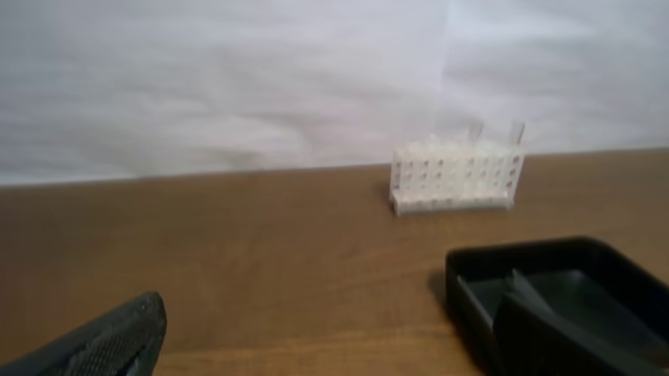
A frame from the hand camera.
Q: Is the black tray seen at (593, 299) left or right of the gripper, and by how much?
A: Just about 25.9 centimetres to the right.
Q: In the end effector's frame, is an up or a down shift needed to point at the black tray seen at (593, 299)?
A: It's down.
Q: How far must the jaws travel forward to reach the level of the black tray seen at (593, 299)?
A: 20.3 centimetres forward.
